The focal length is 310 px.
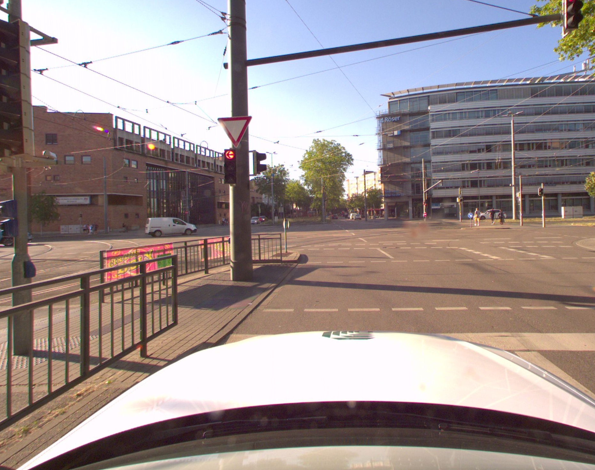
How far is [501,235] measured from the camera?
1728 cm

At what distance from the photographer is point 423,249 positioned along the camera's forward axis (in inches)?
500

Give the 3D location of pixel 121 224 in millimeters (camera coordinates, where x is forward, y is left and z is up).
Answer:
(60522, 30430, 2132)

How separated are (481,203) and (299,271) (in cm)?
6306

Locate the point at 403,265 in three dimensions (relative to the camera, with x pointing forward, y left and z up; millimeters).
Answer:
(8866, -3182, -884)

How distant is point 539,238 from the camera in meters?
15.2

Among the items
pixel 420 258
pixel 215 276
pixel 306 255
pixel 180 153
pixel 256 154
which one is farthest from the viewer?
pixel 180 153

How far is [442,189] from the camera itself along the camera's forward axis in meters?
55.6

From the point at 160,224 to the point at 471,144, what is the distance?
5275 centimetres

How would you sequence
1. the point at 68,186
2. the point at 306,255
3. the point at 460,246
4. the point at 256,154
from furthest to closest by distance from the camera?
the point at 68,186, the point at 460,246, the point at 306,255, the point at 256,154

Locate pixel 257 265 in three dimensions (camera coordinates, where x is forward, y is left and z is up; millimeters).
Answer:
(10286, 1166, -920)

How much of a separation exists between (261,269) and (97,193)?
5932 cm

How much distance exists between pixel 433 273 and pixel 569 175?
63586mm

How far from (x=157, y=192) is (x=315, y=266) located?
6542 cm

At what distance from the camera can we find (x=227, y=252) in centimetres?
1005

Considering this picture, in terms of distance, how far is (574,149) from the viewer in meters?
49.0

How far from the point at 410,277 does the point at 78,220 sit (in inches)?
2539

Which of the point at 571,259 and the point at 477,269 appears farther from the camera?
the point at 571,259

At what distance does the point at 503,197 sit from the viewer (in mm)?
53538

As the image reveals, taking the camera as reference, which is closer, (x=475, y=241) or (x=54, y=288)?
(x=54, y=288)

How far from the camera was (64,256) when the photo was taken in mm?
16984

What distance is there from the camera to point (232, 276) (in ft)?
27.3

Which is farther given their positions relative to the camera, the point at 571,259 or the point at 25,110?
the point at 571,259
